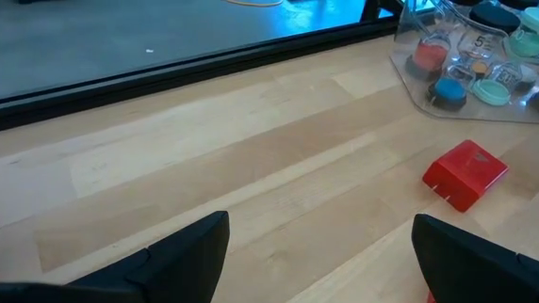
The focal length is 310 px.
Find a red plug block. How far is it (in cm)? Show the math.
Pixel: (461, 175)
Edge pixels: (445, 153), (483, 192)
Apparent size = sqrt((483 - 445)**2 + (192 - 153)**2) = 54 px
Actual size ~ 4.4 cm
Distance = focal length * actual size / apparent size = 310 * 4.4 / 54 = 25.3 cm
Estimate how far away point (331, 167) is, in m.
0.274
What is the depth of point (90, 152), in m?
0.248
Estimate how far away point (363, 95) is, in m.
0.352
